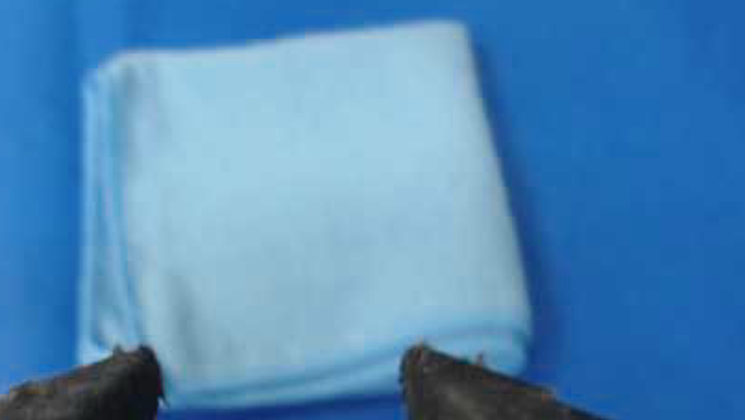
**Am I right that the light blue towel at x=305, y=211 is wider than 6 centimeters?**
Yes.

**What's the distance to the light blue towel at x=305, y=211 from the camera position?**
41 centimeters.

